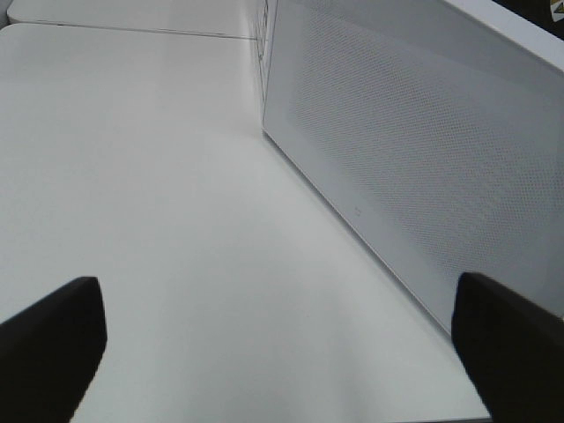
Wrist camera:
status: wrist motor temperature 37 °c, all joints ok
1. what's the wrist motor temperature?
37 °c
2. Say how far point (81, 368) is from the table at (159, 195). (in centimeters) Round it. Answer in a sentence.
The real-world distance between point (81, 368) and the table at (159, 195) is approximately 37 cm.
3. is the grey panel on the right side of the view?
yes, it's over on the right.
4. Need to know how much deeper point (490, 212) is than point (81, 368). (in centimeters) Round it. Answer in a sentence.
Point (490, 212) is more remote from the camera than point (81, 368) by 20 cm.
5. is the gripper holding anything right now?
no, it isn't holding or touching anything.
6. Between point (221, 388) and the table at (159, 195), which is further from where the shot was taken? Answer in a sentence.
Between the table at (159, 195) and point (221, 388), the greater distance from the camera belongs to the table at (159, 195).
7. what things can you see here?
a white surface, a grey panel with a pale top edge, and two dark gripper tips
